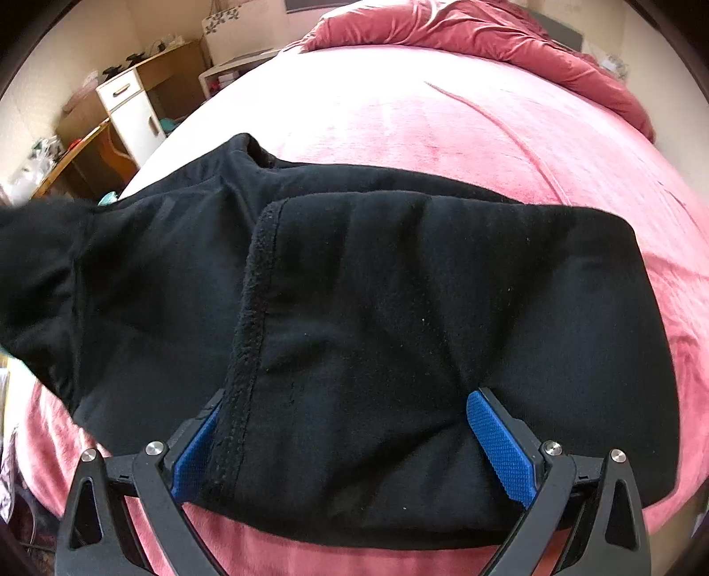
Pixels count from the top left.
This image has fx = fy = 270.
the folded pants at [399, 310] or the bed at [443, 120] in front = the folded pants
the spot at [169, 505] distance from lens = 1.5 inches
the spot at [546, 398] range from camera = 3.5 inches
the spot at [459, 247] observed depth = 4.1 inches
